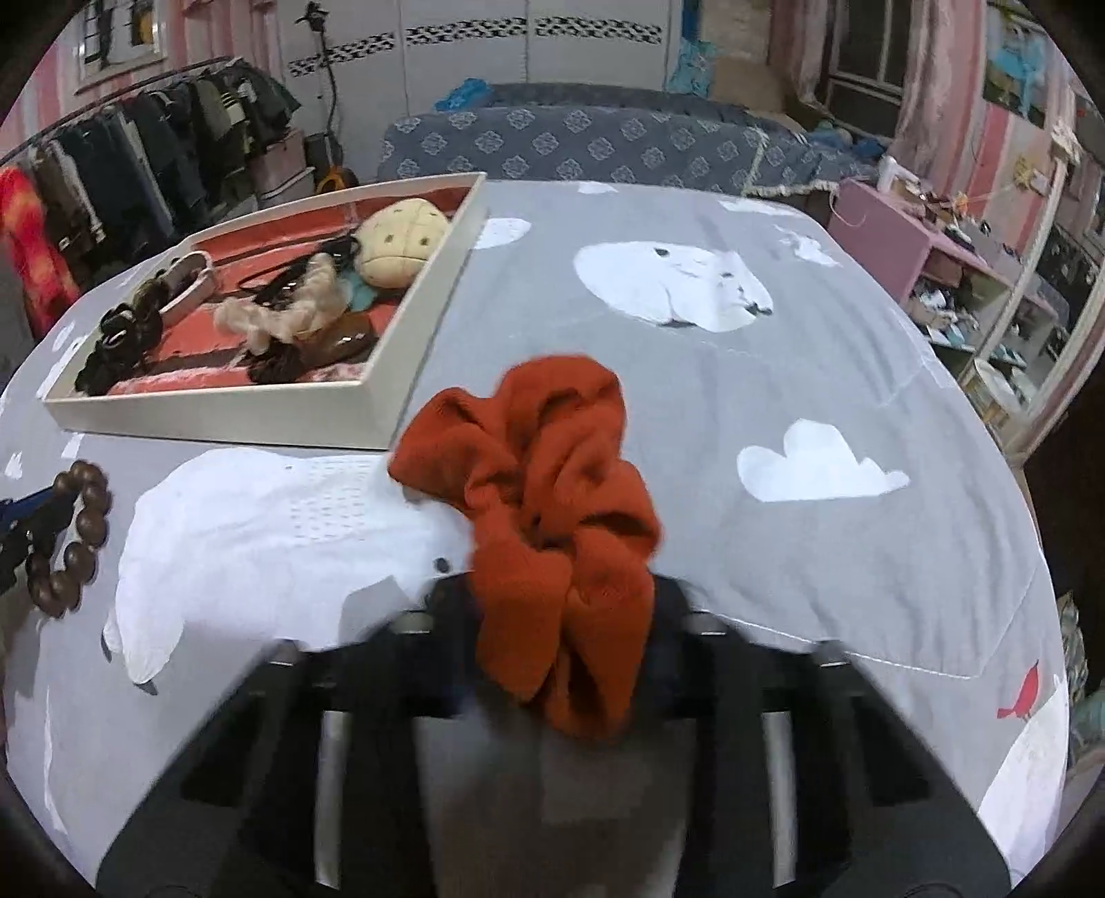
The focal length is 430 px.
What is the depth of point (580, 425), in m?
0.10
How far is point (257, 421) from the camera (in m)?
0.14
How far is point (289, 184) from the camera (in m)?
2.06
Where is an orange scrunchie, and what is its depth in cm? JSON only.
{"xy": [565, 528], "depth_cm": 9.1}
